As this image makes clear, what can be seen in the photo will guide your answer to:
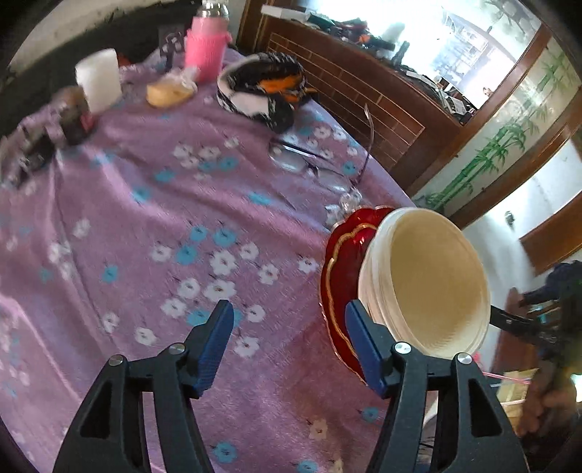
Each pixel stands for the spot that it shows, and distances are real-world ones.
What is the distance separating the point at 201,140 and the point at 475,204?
3.306 ft

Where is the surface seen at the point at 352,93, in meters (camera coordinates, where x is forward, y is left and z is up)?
(0.750, -0.261, 0.628)

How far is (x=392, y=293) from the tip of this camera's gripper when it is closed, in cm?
7.4

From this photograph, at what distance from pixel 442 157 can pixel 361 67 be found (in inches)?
18.70

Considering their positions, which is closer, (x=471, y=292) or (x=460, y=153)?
(x=471, y=292)

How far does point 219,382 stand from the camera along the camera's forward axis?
16.1 centimetres

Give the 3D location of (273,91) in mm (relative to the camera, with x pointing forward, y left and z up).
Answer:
(297, 26, 246)

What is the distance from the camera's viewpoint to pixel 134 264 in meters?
0.18

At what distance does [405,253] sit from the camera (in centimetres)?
19.4

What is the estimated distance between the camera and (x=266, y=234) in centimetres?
23.6

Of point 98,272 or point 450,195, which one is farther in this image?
point 450,195

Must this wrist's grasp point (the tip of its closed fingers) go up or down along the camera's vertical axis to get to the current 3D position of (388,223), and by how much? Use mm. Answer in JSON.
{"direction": "up", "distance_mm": 52}

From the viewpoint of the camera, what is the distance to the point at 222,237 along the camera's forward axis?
0.22m

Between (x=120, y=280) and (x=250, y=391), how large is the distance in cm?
16.1

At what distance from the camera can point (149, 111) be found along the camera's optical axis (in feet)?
0.88

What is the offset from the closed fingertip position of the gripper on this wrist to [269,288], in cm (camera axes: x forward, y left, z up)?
(8.3, 1.9, -0.7)

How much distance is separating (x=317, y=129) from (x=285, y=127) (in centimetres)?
6.4

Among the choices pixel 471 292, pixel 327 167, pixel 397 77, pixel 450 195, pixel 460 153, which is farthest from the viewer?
pixel 450 195

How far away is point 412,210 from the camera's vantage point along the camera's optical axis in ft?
0.59

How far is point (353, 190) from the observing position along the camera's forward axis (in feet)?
0.96

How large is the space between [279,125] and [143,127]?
21.1 cm

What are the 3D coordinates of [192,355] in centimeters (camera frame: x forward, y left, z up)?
(6.8, 3.5, -4.0)

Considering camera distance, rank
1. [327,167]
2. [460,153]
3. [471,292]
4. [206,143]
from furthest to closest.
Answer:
[460,153]
[327,167]
[206,143]
[471,292]

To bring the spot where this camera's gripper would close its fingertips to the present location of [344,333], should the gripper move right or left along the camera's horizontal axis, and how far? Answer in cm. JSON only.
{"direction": "right", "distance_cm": 4.5}

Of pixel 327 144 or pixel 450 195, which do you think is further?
pixel 450 195

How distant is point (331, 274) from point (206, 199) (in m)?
0.15

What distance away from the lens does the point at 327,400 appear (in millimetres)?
176
